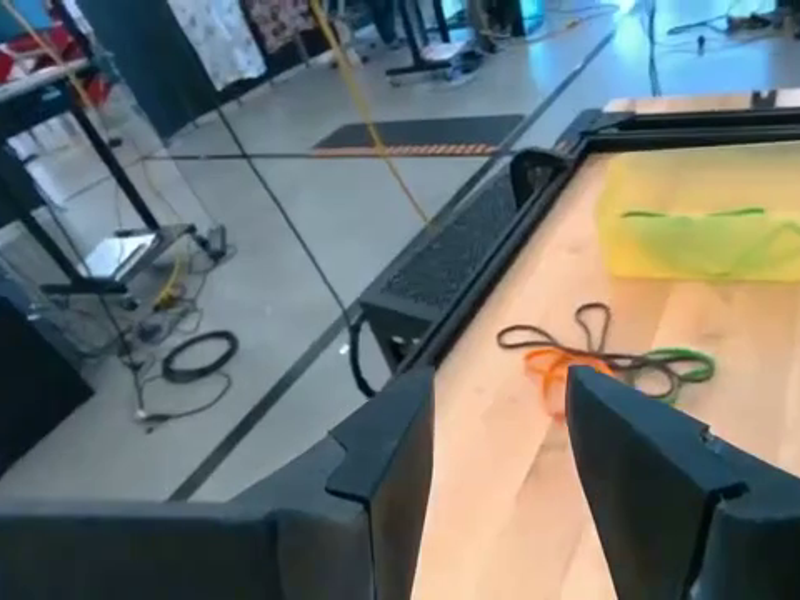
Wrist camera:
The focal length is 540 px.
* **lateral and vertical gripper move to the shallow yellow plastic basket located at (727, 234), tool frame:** Right 20.5 centimetres, down 3.6 centimetres.
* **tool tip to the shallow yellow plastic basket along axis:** 32.2 centimetres.
